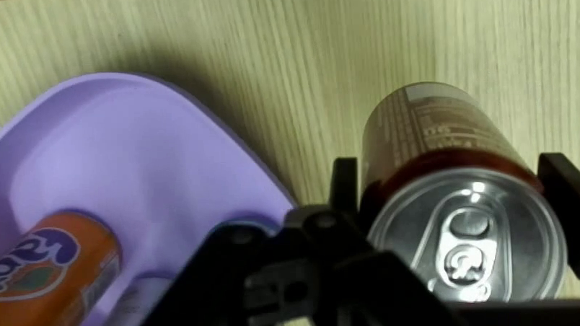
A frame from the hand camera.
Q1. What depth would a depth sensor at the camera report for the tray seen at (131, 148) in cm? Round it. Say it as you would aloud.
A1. thirty-two centimetres

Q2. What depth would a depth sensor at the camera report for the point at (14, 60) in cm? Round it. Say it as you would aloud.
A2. thirty-one centimetres

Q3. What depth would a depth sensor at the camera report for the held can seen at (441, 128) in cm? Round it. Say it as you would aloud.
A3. fifteen centimetres

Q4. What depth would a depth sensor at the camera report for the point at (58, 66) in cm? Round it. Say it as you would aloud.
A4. thirty-one centimetres

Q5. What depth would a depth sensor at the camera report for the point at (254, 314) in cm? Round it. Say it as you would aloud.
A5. twelve centimetres

